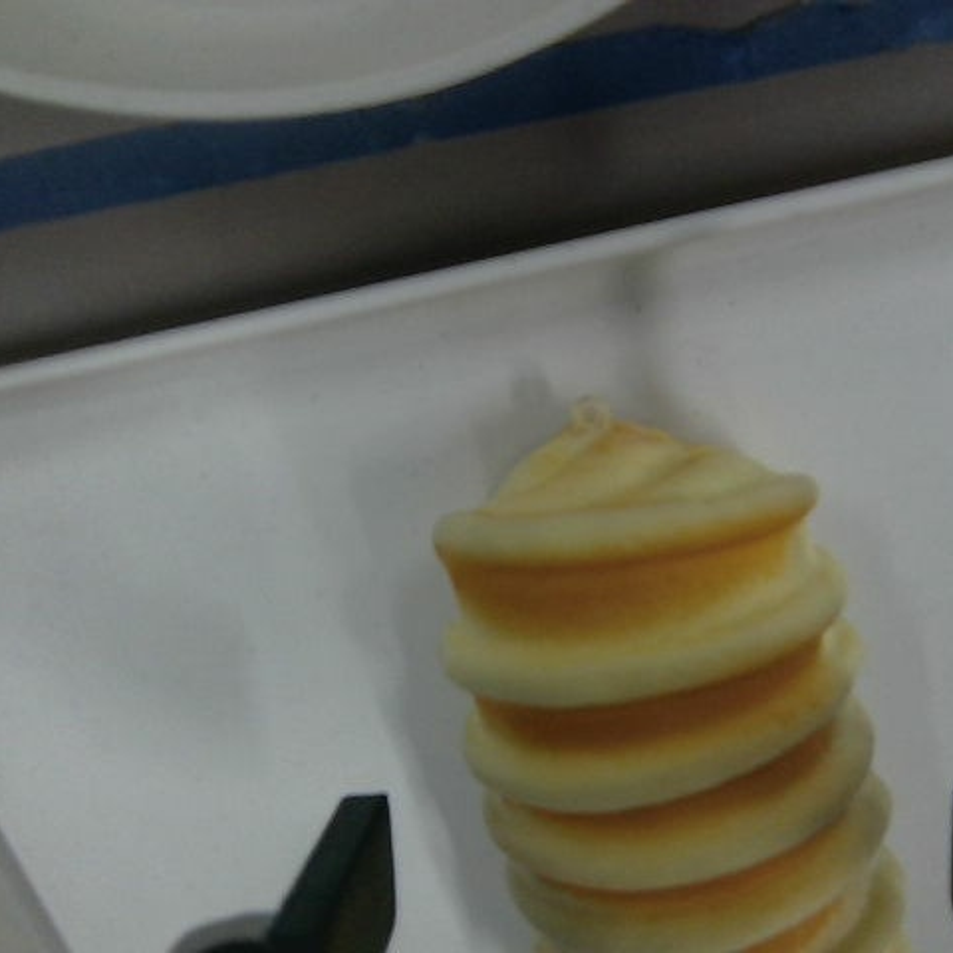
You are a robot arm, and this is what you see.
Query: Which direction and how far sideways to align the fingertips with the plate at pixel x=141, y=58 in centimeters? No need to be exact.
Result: Left: 7 cm
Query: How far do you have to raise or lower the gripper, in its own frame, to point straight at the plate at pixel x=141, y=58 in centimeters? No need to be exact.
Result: Up: 11 cm
